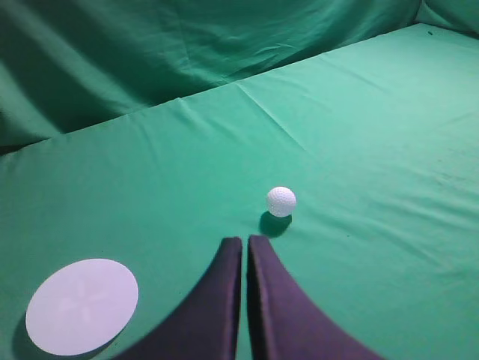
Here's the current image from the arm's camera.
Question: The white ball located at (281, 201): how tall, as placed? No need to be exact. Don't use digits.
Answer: four centimetres

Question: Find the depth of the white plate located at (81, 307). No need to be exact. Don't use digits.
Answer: forty-one centimetres

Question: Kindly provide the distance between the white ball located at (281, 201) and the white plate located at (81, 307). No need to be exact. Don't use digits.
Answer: twenty-six centimetres

